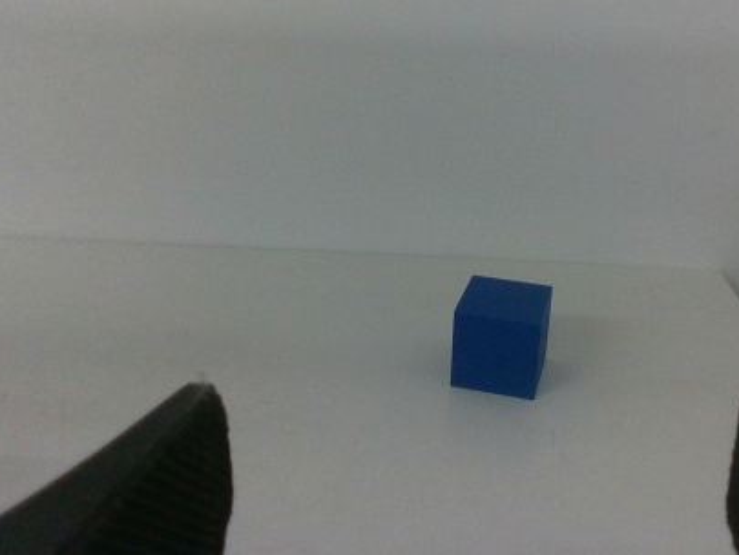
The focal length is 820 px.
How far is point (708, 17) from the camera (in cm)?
58.2
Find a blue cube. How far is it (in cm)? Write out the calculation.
Position in the image: (504, 307)
Edge pixels: (492, 392), (507, 279)
Span in pixels = √((507 - 492)² + (392 - 279)²) = 114 px
True span ≈ 6.7 cm
Depth = focal length · true span / span in pixels = 820 · 6.7 / 114 = 48.2 cm
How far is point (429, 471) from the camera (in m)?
0.415
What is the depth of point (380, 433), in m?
0.443
